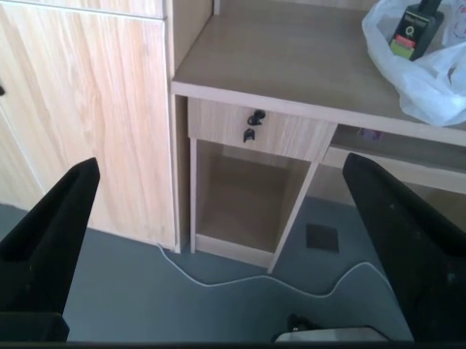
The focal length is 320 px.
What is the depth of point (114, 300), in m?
0.945
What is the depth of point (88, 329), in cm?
89.7
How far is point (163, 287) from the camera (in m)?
0.971
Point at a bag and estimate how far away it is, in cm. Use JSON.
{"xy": [439, 82], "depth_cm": 46.6}
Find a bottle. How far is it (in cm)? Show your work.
Position in the image: (421, 18)
Edges: (402, 19), (434, 35)
Size in the image = sqrt((434 - 402)^2 + (35 - 19)^2) = 36 px
Actual size ≈ 6.1 cm
Depth = focal length * actual size / size in the image = 320 * 6.1 / 36 = 54.2 cm
